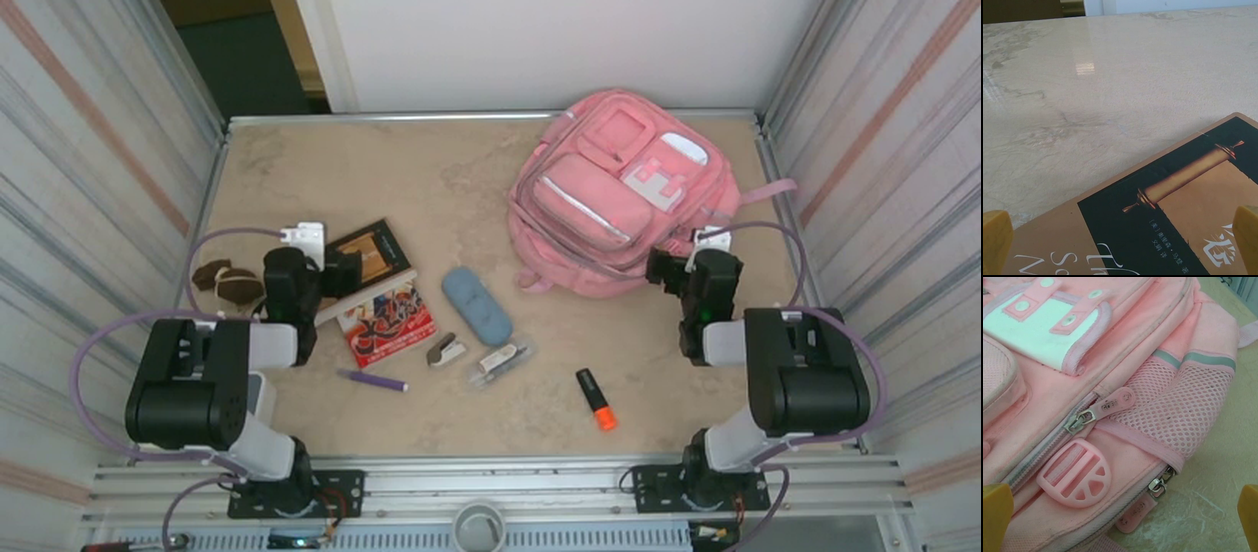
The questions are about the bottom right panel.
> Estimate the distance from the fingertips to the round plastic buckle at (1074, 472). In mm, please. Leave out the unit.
37
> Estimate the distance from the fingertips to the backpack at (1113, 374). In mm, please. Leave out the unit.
86
